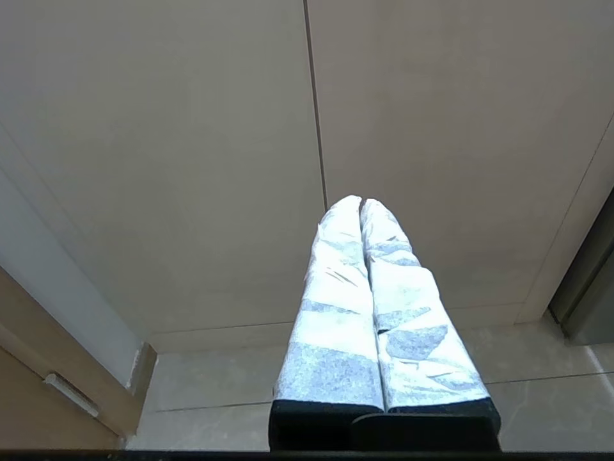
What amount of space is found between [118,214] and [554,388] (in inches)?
37.40

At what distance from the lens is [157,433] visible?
2.891ft

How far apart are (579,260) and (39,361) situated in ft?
3.295

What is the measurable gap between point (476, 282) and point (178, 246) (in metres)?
0.613

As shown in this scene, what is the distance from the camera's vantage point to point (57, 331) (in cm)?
66.3

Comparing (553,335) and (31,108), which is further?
(553,335)

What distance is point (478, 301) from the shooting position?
93.2 cm

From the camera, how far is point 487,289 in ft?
2.940

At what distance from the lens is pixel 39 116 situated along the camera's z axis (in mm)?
554

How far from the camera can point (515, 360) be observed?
0.930 m

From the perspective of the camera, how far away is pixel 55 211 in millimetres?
666

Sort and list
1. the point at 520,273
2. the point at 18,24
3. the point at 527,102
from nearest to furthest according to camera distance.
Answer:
the point at 18,24, the point at 527,102, the point at 520,273

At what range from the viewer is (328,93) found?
1.844 feet

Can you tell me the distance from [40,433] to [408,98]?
2.364 ft

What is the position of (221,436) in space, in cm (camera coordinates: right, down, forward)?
(-17.9, 43.1, 86.4)

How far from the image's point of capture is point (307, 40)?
0.511 metres

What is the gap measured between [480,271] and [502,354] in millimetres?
244

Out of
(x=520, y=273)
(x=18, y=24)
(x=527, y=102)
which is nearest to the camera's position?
(x=18, y=24)

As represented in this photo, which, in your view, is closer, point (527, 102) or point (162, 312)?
point (527, 102)

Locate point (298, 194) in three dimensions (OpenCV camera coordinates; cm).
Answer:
(-1.5, -5.8, 68.3)

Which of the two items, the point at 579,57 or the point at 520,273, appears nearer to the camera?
the point at 579,57

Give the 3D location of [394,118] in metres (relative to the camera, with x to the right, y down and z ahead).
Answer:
(0.126, -0.160, 0.593)

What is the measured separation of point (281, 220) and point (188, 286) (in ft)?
0.835
